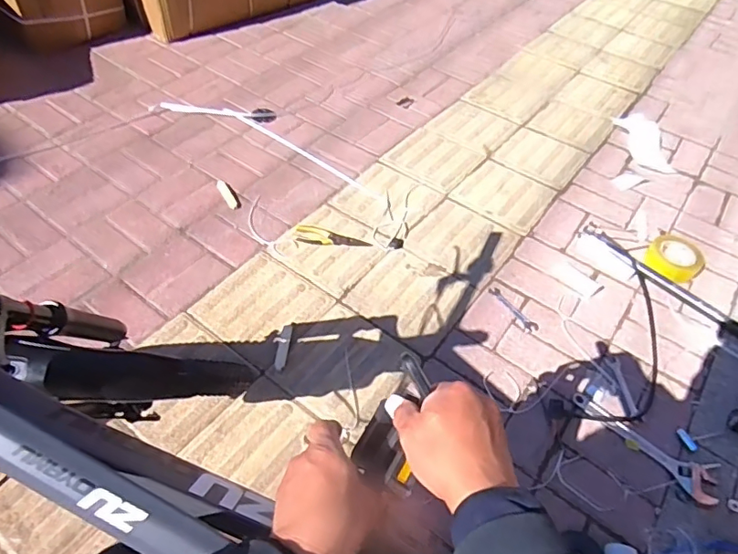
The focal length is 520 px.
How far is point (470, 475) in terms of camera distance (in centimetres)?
38.3

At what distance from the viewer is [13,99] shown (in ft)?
5.118

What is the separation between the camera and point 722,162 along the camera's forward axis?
5.438 ft

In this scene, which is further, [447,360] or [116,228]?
[116,228]

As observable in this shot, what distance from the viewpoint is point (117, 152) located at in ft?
4.753

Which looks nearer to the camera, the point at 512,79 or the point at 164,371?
the point at 164,371

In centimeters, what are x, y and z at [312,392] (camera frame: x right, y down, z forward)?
(-11.5, 23.5, 105.6)

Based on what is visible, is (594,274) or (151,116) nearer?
(594,274)

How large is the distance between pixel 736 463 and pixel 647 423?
0.165 m

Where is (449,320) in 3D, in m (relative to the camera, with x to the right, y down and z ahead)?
(0.183, 0.100, 1.194)

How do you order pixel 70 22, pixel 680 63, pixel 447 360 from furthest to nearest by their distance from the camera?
pixel 680 63 > pixel 70 22 > pixel 447 360

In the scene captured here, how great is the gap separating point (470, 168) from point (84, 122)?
1.157 metres

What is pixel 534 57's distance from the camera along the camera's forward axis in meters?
1.982

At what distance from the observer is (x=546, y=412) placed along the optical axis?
1071mm

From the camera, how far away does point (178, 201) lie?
53.67 inches

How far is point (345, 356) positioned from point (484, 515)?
766 mm

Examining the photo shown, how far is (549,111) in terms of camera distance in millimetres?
1765

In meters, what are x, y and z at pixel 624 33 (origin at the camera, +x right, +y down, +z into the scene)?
(1.046, -1.002, 2.163)

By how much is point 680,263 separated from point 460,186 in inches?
22.99

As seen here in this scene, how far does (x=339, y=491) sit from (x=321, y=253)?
89.7 centimetres

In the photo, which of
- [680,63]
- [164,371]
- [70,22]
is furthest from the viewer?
[680,63]

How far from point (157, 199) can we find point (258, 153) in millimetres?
315

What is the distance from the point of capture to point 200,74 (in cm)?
172.7
